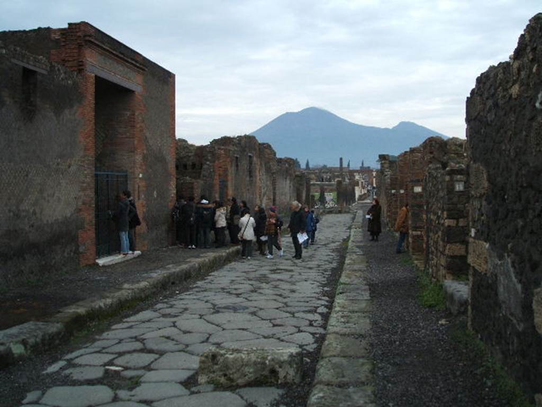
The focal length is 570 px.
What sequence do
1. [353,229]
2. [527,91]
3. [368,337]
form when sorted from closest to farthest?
1. [527,91]
2. [368,337]
3. [353,229]

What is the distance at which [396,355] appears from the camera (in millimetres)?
4266

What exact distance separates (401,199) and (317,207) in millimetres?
27207

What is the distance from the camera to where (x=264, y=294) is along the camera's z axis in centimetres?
780

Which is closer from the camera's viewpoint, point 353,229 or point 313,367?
point 313,367

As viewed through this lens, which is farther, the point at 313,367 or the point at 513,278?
the point at 313,367

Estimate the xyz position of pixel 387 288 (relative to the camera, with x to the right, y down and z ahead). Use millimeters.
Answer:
(1564, 1140, 7605)

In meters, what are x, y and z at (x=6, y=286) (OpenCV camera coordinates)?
(-3.47, 1.08, 7.41)

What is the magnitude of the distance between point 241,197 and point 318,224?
9.43 m

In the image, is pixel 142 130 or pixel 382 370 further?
pixel 142 130

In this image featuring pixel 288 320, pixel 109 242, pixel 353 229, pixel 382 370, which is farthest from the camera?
pixel 353 229

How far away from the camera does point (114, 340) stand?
5.34 m

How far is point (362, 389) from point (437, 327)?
1.94m

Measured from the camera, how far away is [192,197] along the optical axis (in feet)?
44.3

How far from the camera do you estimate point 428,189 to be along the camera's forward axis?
8.48m

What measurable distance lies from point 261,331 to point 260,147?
17.3 m

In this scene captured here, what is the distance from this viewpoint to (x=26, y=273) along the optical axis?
25.8 feet

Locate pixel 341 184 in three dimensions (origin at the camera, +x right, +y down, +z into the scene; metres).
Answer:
(5.53, -1.49, 44.25)

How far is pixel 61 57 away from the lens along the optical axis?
31.5 ft

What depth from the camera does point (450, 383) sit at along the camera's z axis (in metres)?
3.54

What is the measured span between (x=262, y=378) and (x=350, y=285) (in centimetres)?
410

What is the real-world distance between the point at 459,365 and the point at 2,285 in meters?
5.87

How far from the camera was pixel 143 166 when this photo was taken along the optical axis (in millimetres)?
12148
